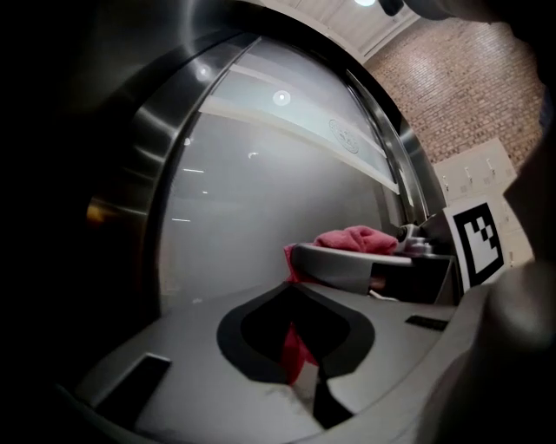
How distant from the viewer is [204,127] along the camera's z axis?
0.177m

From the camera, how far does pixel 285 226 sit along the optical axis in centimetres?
21.6

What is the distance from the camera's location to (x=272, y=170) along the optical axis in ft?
0.739

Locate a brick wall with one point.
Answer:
(469, 94)

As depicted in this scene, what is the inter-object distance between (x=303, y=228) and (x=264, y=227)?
0.074m

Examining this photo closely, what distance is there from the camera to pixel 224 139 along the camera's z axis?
19.3 cm

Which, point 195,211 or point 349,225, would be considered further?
point 349,225

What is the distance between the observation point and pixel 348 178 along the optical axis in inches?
13.14

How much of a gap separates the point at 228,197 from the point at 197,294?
0.142m

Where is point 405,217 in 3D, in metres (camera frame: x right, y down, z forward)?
(0.526, -0.009, 0.442)

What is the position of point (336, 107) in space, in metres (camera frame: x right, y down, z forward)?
(0.224, -0.470, 0.426)

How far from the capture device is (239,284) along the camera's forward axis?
0.167m

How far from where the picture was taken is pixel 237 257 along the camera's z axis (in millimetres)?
172

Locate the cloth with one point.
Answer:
[354, 238]

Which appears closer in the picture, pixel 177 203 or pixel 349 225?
pixel 177 203

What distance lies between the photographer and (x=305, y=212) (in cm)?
23.9

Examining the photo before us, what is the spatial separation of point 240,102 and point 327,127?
0.883ft

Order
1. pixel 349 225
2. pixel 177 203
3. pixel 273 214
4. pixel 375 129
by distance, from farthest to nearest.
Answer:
pixel 375 129 > pixel 349 225 > pixel 273 214 > pixel 177 203

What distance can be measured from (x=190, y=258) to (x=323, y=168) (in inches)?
12.25
